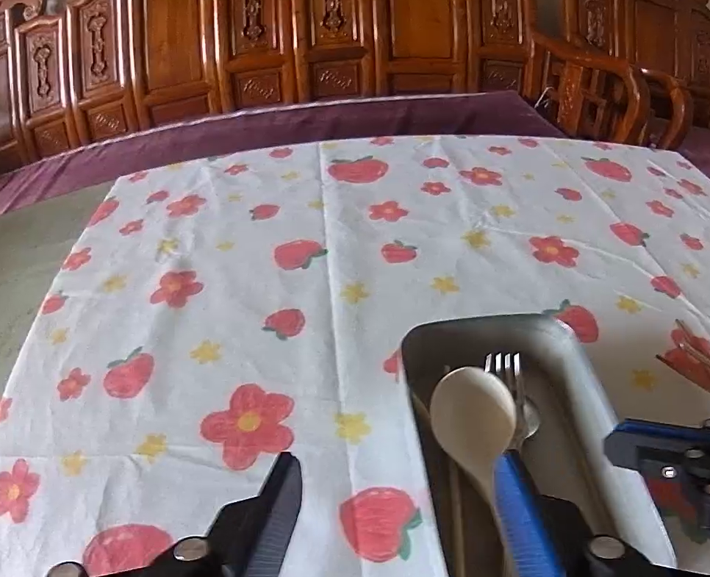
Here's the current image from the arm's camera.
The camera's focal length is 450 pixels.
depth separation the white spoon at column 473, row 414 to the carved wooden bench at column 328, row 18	85.4 centimeters
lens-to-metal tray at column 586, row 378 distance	26.1 centimeters
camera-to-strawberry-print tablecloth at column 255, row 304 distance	40.1 centimeters
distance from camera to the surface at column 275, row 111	115.3 centimeters
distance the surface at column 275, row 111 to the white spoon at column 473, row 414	109.2 centimeters
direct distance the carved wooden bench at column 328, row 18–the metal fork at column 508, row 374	119.0 centimeters
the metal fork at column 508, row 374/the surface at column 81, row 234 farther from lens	The surface at column 81, row 234
